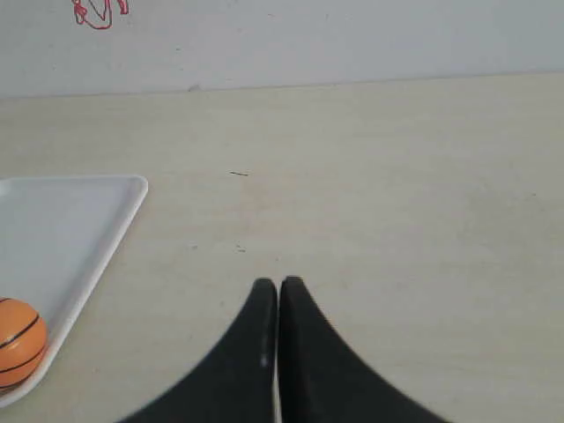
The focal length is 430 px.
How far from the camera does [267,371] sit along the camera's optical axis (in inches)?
2.89

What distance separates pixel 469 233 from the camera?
1.217 ft

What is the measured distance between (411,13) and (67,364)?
1.828ft

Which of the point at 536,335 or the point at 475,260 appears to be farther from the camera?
the point at 475,260

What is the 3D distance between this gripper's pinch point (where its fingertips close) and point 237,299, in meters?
0.225

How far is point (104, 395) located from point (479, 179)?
37.2 centimetres

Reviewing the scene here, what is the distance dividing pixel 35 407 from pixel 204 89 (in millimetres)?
503

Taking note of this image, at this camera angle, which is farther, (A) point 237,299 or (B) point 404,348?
(A) point 237,299

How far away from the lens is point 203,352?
30.3 centimetres

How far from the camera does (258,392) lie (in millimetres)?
66

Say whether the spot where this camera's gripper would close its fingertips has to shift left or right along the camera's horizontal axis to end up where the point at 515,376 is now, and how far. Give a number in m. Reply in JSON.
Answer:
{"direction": "right", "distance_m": 0.144}

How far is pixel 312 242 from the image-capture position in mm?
379

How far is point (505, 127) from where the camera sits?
0.503 m

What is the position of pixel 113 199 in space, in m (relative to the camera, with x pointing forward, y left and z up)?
(0.460, 0.176, -0.007)

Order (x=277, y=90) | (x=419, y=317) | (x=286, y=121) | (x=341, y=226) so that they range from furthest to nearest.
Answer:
1. (x=277, y=90)
2. (x=286, y=121)
3. (x=341, y=226)
4. (x=419, y=317)

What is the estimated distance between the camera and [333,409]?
6.1cm

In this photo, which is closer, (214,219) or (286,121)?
(214,219)

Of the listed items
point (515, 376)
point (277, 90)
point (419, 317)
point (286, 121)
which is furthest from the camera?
point (277, 90)

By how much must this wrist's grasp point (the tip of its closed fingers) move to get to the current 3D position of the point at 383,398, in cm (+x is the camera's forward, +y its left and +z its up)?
(-5.5, -1.6, 0.1)

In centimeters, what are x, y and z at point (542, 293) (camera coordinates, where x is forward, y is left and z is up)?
(31.5, -18.8, -7.2)

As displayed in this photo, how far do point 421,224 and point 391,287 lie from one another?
80 mm

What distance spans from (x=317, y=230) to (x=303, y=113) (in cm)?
23.7

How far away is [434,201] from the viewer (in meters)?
0.409

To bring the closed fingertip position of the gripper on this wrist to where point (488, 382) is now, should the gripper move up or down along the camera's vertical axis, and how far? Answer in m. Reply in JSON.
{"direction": "down", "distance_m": 0.084}

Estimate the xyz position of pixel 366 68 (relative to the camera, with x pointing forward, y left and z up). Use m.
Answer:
(0.634, -0.124, 0.181)

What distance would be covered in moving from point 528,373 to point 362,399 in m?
0.261

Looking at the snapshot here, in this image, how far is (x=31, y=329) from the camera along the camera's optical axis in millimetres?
289
